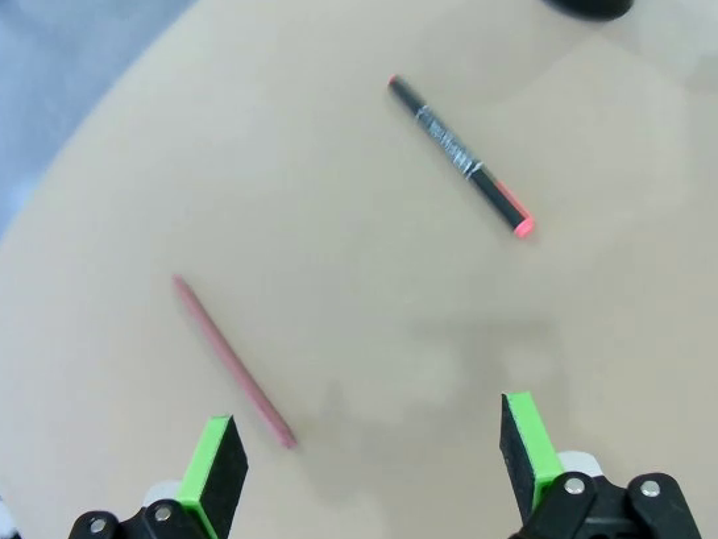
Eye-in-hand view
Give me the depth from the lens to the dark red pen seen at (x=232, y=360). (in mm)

302 millimeters.

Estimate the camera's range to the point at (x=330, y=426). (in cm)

28.0 centimeters.

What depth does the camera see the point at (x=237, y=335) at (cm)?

30.7 centimeters.

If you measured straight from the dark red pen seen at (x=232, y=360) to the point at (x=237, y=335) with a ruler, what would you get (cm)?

1.7 centimeters.

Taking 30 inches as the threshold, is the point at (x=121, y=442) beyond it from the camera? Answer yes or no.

No.

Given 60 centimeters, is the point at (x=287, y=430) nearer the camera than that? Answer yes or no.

Yes.

